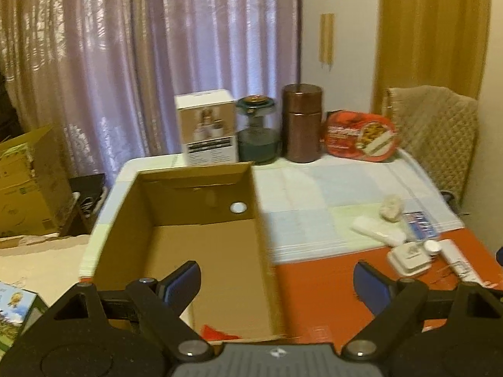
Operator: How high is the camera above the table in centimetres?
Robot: 36.6 centimetres
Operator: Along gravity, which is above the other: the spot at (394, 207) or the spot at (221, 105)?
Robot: the spot at (221, 105)
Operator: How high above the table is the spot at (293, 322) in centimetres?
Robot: 0.0 centimetres
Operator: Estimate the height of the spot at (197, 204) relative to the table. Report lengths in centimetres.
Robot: 4.9 centimetres
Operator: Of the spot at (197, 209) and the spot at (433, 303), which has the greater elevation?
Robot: the spot at (433, 303)
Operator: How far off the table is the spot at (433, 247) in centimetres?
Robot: 3.3 centimetres
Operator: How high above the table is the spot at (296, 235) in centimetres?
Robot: 0.0 centimetres
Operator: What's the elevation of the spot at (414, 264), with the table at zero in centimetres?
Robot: 2.7 centimetres
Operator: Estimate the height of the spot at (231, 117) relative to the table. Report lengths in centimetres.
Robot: 13.4 centimetres
